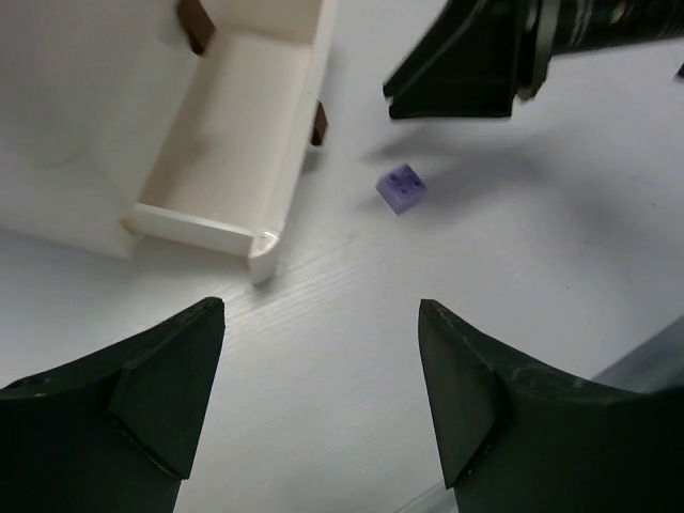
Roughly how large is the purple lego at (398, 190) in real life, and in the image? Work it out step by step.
Physical size ≈ 3.5 cm
Opposite edges: (385, 199), (418, 177)
Apparent size = √((418 − 385)² + (199 − 177)²) = 40 px
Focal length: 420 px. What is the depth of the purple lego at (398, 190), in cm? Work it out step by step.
Depth = focal length × physical size ÷ apparent size = 420 × 3.5 ÷ 40 = 36.8 cm
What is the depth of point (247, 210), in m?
0.36
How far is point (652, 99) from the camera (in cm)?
48.4
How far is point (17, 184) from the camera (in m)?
0.21
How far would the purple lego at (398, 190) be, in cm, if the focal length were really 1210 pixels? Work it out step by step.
Depth = focal length × physical size ÷ apparent size = 1210 × 3.5 ÷ 40 = 105.9 cm
